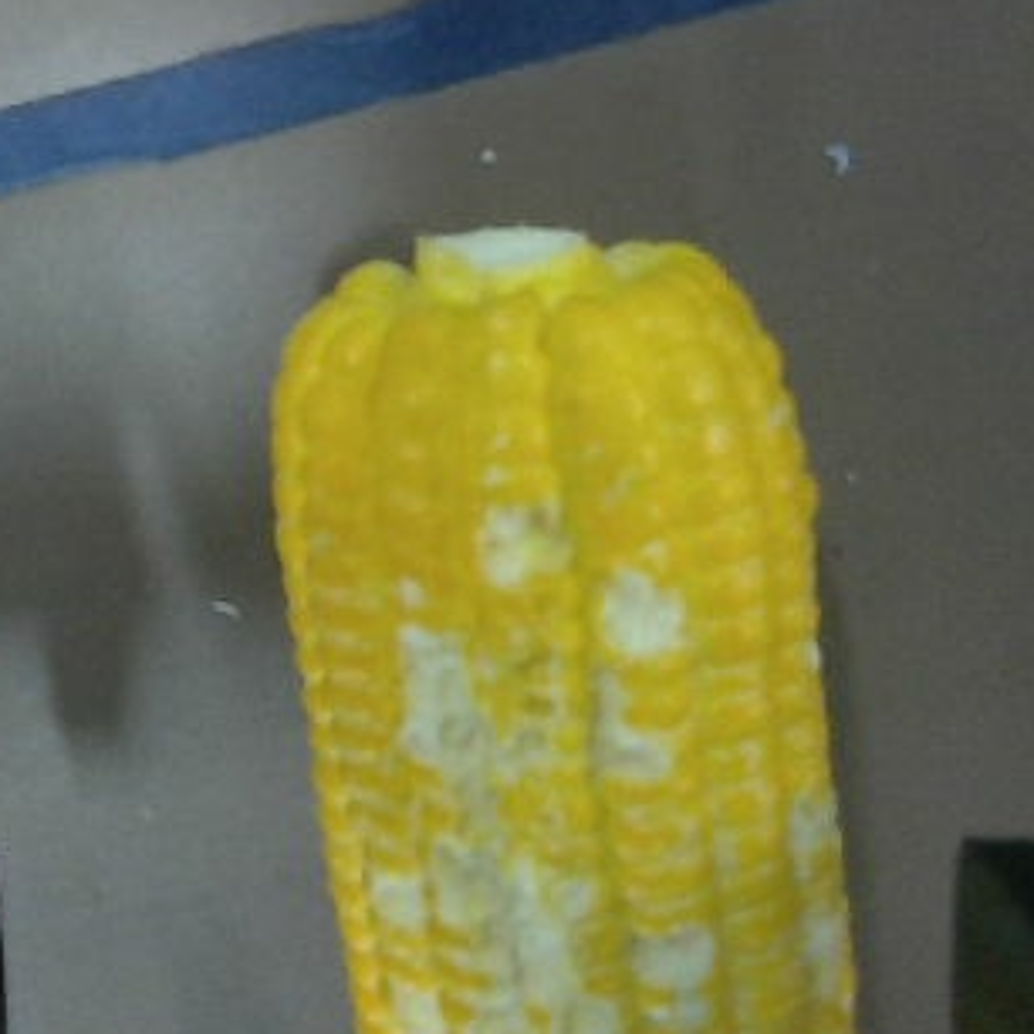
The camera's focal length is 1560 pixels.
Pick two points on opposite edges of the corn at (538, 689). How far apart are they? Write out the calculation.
Actual span: about 4.7 cm
Edge pixels: (309, 708), (818, 666)
Span in the image = sqrt((818 - 309)^2 + (708 - 666)^2) = 511 px
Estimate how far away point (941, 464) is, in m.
0.18
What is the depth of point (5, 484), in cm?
17.7
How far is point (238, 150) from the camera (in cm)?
17.2
